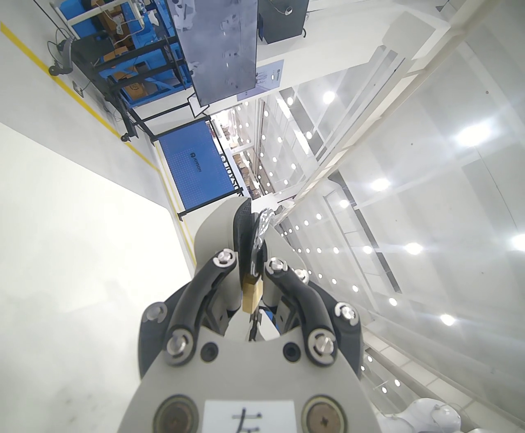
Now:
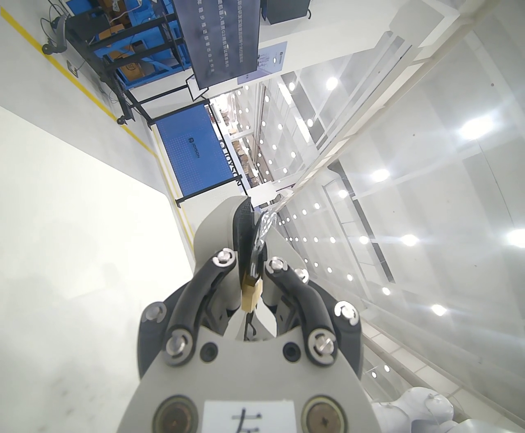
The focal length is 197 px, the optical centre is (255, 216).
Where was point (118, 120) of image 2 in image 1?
[122, 138]
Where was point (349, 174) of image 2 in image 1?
[349, 184]
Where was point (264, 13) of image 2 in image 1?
[261, 34]
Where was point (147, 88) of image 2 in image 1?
[150, 107]
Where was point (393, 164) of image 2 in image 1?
[393, 173]
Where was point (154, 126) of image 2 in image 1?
[157, 142]
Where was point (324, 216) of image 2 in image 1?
[326, 227]
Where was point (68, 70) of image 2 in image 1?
[74, 91]
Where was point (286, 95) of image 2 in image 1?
[285, 109]
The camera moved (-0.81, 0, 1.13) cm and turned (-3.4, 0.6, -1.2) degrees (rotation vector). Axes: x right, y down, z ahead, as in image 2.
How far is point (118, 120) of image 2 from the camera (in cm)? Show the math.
Same point in image 1: (122, 138)
Lens distortion: too large to triangulate
Depth by eye ≈ 206.0 cm
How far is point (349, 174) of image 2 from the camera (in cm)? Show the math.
Same point in image 1: (349, 184)
Lens distortion: small
With the camera's turn undone = (349, 184) rotated by (3.4, -0.6, 1.2) degrees = (348, 174)
Shift in x = 348 - 349 = -1 px, too small to triangulate
Depth by eye ≈ 763.0 cm
